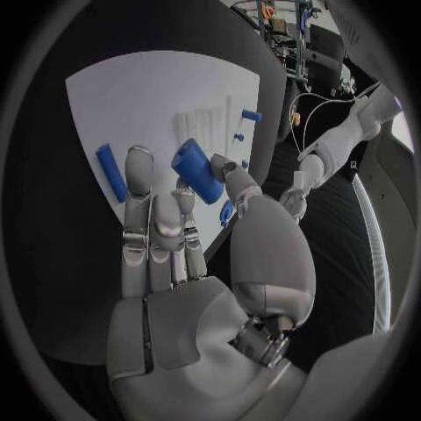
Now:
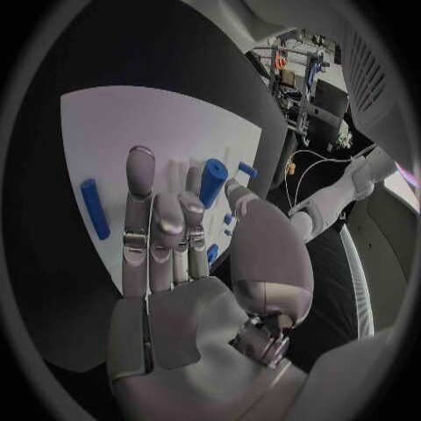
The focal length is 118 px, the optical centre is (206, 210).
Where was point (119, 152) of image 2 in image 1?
[128, 114]
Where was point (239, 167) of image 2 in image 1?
[243, 115]
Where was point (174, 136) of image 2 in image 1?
[177, 91]
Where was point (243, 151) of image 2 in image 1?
[244, 98]
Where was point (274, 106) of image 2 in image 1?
[270, 55]
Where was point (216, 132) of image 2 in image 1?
[216, 83]
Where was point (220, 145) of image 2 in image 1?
[222, 94]
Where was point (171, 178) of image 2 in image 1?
[180, 131]
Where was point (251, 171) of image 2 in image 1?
[255, 116]
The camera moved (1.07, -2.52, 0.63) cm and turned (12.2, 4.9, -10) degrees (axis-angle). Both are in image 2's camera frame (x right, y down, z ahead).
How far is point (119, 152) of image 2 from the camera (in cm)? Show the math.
Match in image 1: (128, 114)
Lens distortion: too large to triangulate
Depth ≈ 9.1 cm
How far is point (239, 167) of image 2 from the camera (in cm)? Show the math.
Match in image 1: (243, 115)
Lens distortion: too large to triangulate
Depth ≈ 25.3 cm
